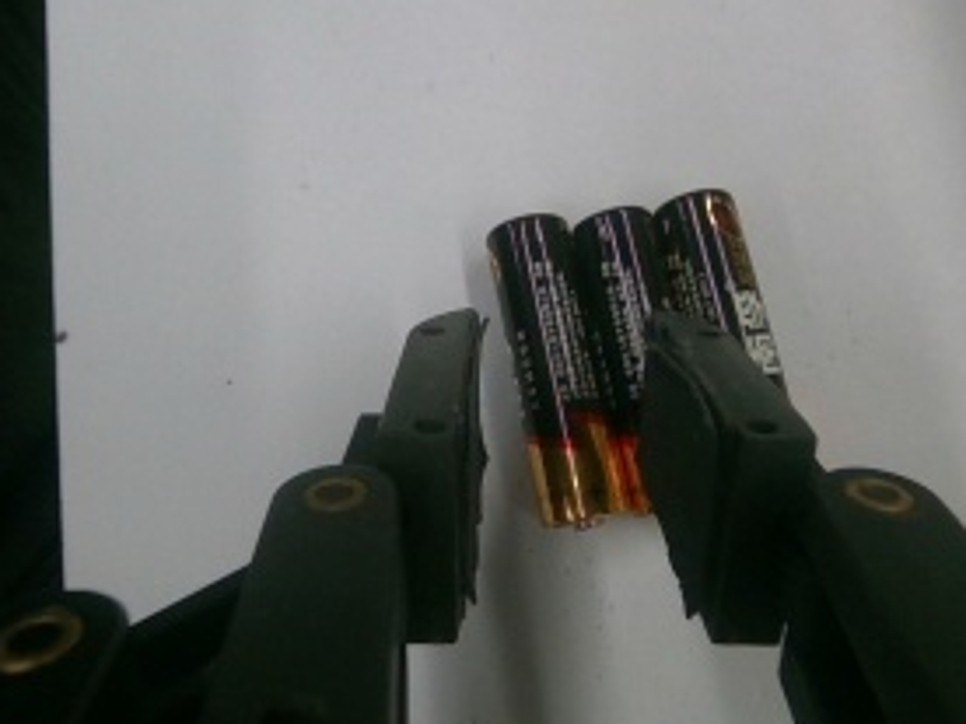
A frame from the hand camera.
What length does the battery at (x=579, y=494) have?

0.05 m

